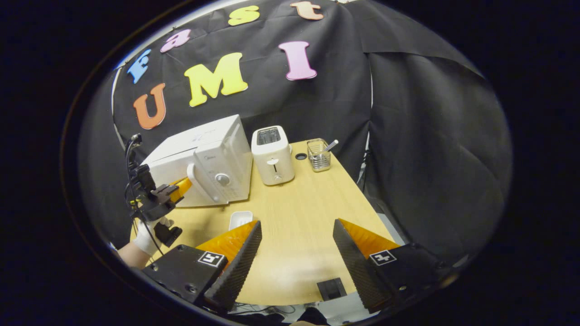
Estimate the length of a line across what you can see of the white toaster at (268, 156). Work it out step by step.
Real size ≈ 13.2 cm
Endpoints: (253, 160), (291, 151)
Size in the image = √((291 − 253)² + (160 − 151)²) = 39 px
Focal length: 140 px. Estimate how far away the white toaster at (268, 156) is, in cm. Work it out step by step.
Depth = focal length × real size / size in the image = 140 × 13.2 / 39 = 47.4 cm
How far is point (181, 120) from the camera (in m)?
0.651
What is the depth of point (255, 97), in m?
0.694
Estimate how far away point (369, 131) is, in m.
0.885
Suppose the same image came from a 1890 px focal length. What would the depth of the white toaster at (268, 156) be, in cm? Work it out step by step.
Depth = focal length × real size / size in the image = 1890 × 13.2 / 39 = 639.7 cm
